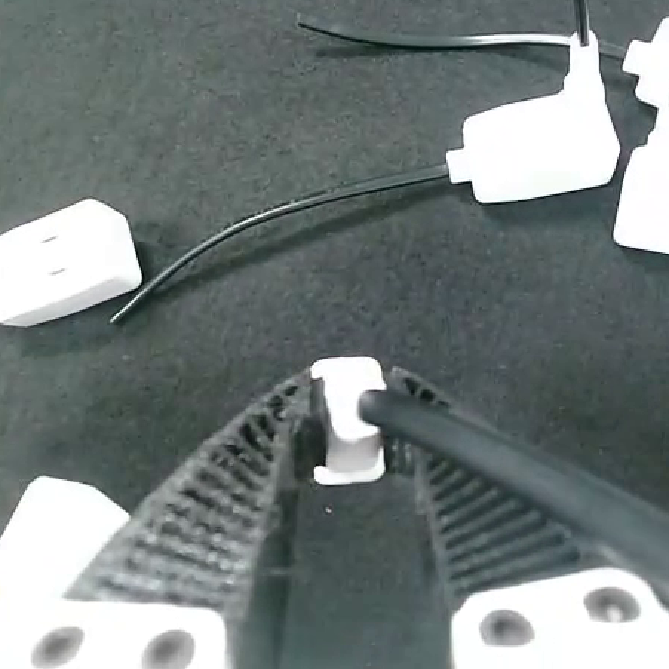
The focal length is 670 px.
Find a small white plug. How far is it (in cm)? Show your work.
Position in the image: (340, 429)
Endpoints: (347, 358), (351, 483)
Apparent size = √((351 − 347)² + (483 − 358)²) = 125 px
Actual size ≈ 2.4 cm
Depth = focal length × actual size ÷ apparent size = 670 × 2.4 ÷ 125 = 12.9 cm
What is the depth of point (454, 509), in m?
0.09
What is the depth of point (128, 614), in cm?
7.4
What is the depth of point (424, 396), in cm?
12.5
